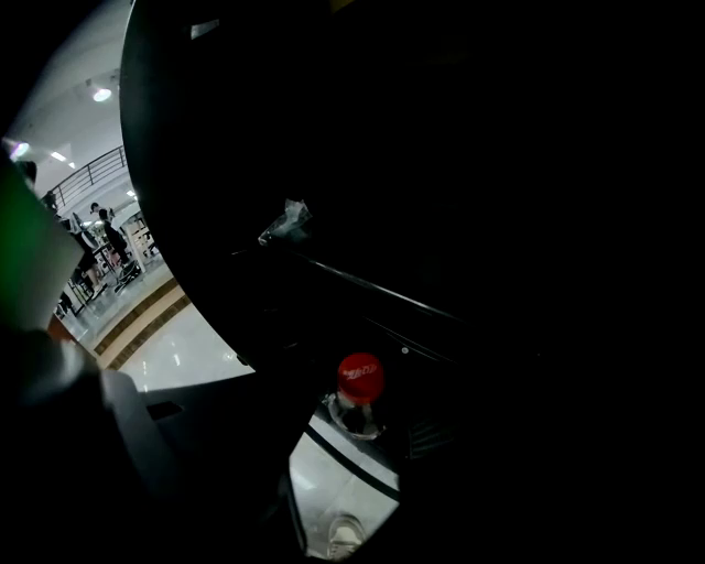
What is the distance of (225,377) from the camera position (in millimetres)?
664

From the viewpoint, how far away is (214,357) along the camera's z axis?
2.466ft

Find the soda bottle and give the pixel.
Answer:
(359,389)
